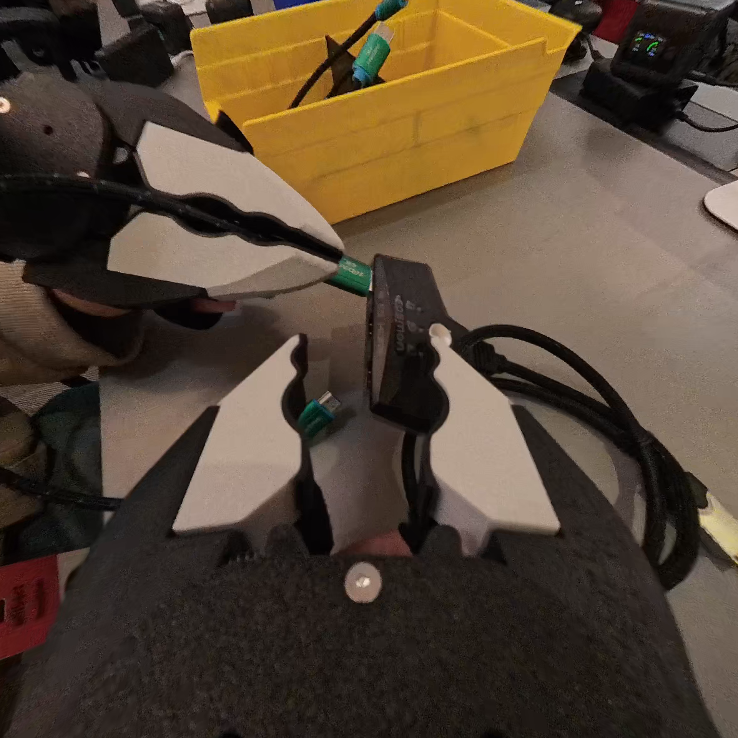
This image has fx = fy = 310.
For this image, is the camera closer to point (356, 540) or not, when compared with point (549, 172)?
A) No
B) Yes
B

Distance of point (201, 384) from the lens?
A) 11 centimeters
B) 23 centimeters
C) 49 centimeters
B

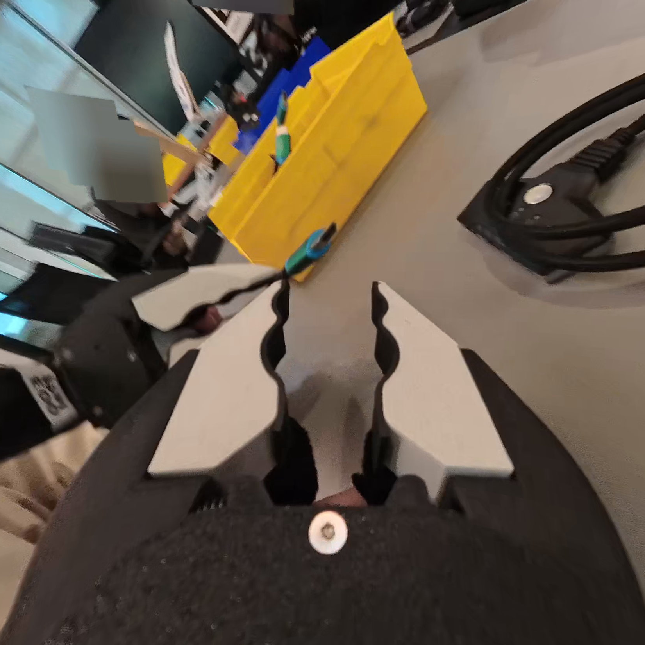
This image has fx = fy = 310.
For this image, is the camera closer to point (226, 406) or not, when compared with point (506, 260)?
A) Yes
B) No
A

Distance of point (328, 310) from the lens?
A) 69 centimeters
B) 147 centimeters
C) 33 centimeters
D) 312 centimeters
C

